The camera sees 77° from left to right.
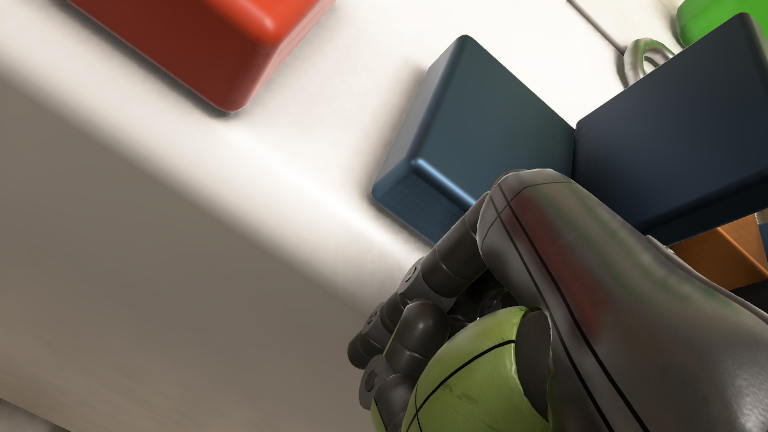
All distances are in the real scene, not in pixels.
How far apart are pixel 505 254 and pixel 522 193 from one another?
18 millimetres

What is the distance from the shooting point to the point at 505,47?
348mm

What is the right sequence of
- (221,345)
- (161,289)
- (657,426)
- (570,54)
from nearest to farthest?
(657,426)
(161,289)
(221,345)
(570,54)

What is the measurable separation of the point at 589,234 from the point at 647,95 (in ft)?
0.54

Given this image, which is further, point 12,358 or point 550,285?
point 12,358

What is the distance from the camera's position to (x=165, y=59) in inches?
6.80

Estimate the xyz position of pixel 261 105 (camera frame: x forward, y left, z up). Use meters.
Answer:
(0.202, 0.051, 0.046)

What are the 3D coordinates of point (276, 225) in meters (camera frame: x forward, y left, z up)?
(0.198, 0.044, -0.004)

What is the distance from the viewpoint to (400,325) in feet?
0.50

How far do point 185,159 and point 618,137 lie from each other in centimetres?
19.2

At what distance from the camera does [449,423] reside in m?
0.10

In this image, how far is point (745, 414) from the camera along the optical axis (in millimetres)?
63

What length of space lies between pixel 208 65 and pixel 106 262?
157mm

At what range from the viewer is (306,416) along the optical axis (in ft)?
1.18

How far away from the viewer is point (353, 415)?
325mm

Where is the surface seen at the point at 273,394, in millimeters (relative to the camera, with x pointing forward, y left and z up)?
(345, 79, -127)

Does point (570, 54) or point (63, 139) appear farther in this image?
point (570, 54)

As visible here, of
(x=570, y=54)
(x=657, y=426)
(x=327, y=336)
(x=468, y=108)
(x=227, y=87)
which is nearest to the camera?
(x=657, y=426)

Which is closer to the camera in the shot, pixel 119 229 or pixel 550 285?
pixel 550 285

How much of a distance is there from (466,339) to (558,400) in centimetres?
2.5

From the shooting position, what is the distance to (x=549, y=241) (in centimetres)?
10.5

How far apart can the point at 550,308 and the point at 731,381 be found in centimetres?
3.2

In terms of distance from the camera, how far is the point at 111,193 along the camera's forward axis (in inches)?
8.36
